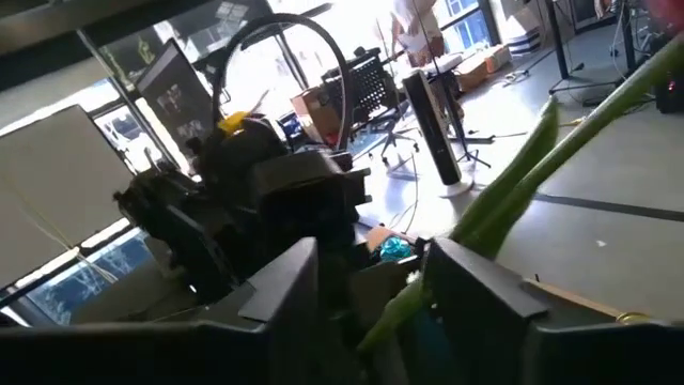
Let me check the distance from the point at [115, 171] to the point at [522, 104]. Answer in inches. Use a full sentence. The point at [115, 171] and the point at [522, 104] are 149.1 in apart.
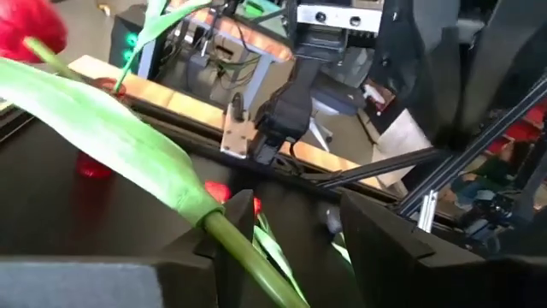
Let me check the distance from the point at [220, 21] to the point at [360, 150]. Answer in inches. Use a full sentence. The point at [220, 21] and the point at [360, 150] are 84.8 in apart.
